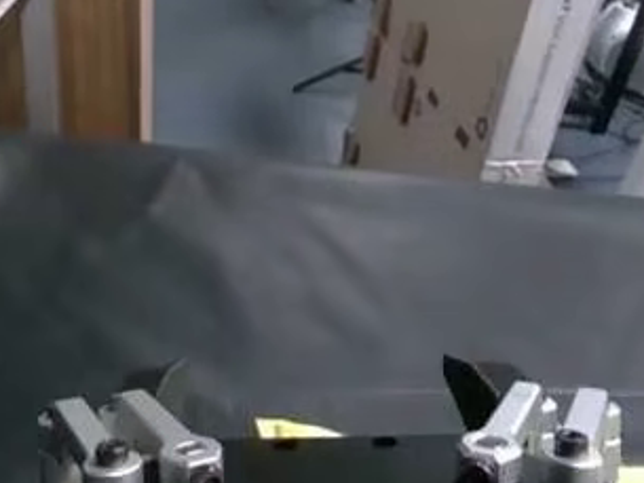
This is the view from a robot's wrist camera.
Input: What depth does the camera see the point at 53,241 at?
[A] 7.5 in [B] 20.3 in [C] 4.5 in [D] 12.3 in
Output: [D]
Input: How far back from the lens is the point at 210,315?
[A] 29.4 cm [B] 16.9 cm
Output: [A]
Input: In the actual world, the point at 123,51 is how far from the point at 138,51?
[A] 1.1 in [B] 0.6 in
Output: [A]
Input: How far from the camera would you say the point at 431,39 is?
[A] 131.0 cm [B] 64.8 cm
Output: [A]
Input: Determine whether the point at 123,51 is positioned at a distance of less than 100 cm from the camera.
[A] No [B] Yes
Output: [B]
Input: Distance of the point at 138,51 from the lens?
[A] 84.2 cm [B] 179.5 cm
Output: [A]
